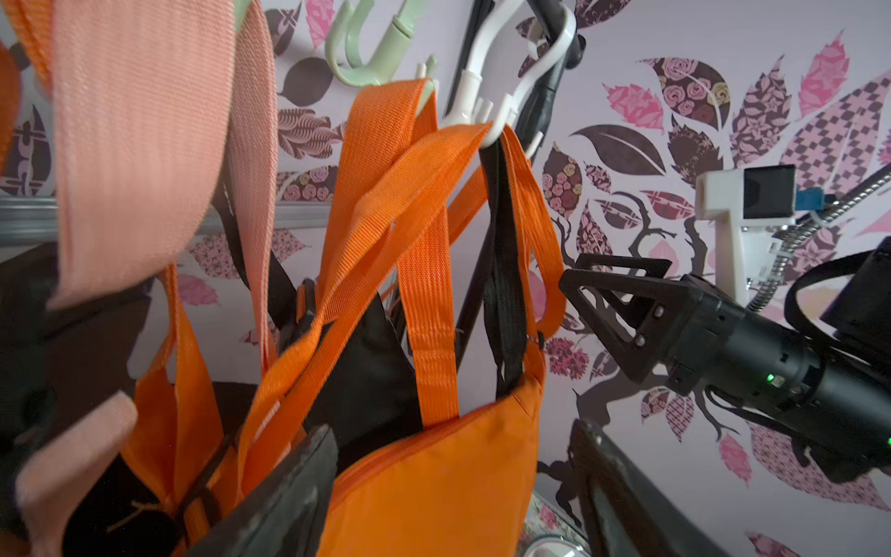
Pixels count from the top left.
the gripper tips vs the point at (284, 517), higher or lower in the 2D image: higher
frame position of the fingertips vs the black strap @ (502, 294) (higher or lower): lower
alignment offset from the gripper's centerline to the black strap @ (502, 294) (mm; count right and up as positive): [44, -44]
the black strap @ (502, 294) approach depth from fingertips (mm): 153
